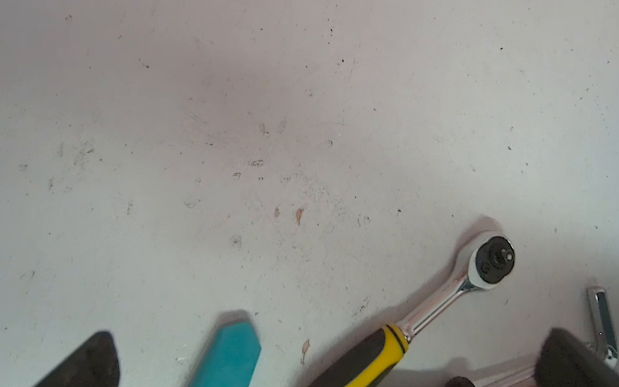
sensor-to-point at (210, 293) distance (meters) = 0.22
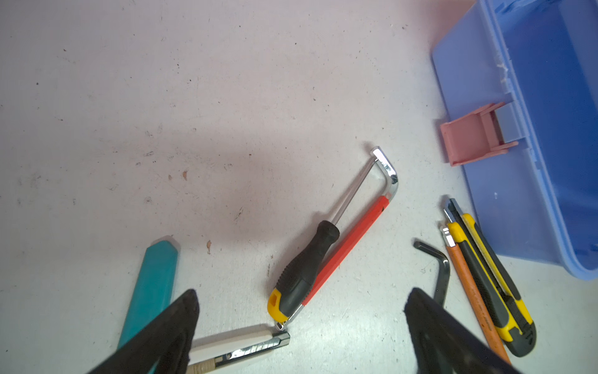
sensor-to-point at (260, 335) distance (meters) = 0.18
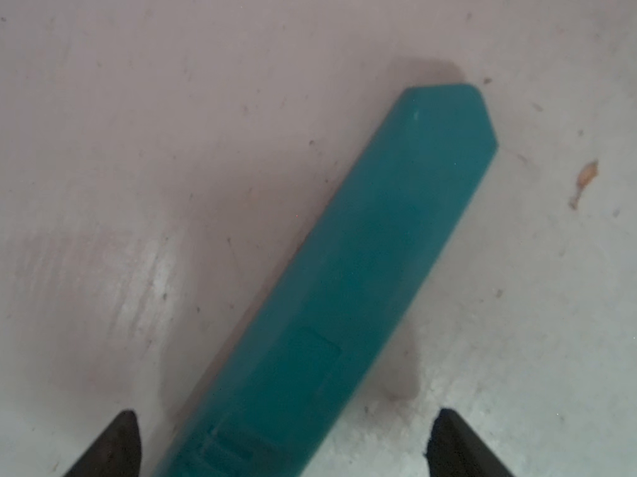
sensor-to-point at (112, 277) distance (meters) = 0.10
